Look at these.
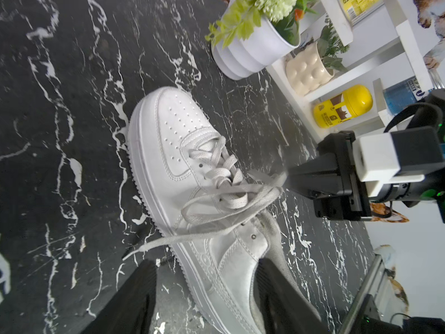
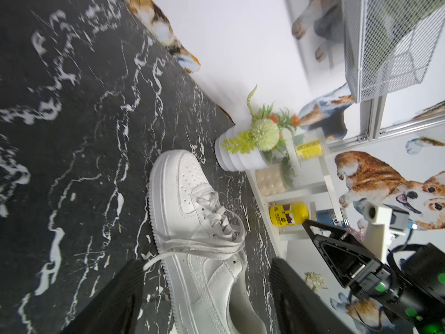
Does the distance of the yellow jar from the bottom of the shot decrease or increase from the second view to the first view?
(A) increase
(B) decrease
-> A
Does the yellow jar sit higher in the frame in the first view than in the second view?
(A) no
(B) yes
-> B
